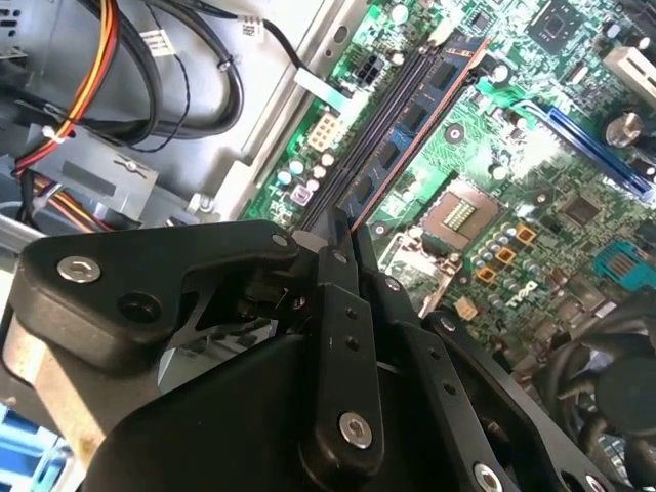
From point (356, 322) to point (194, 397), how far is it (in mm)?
39

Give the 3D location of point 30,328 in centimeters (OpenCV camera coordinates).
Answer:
(-4.8, 1.3, 6.4)

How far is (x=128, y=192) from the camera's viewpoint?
0.207m

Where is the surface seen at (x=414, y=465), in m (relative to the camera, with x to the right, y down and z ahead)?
(0.015, 0.038, 0.069)

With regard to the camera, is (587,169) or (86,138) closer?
(86,138)

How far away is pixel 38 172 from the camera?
203 millimetres

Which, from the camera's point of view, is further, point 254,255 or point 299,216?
point 299,216

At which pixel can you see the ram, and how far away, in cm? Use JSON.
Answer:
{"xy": [422, 111], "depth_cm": 15.5}

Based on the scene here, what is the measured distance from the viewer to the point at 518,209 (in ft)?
0.863

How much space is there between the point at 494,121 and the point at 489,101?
1.2 cm

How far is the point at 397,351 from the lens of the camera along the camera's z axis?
0.095 meters

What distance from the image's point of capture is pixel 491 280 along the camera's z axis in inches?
11.32

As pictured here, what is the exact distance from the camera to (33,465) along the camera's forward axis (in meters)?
0.141

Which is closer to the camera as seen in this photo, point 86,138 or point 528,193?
point 86,138

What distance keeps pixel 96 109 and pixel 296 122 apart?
0.386 feet

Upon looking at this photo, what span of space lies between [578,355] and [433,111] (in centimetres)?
19.5

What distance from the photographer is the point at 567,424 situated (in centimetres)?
23.6

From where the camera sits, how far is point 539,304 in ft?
0.988
